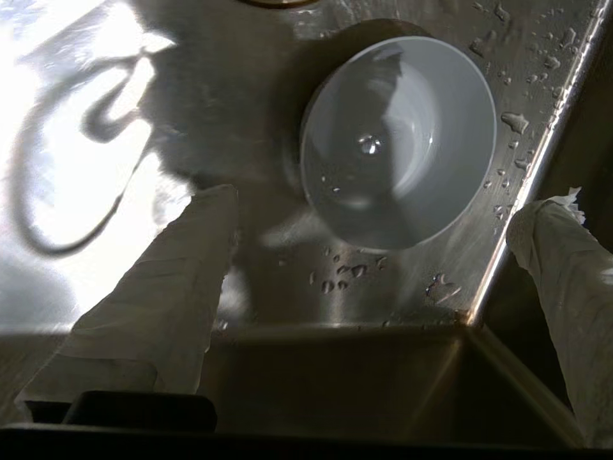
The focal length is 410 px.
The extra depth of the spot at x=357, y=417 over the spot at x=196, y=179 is four centimetres.
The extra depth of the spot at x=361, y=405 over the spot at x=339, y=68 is eight centimetres.
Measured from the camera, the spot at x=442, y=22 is twenty-five centimetres away.
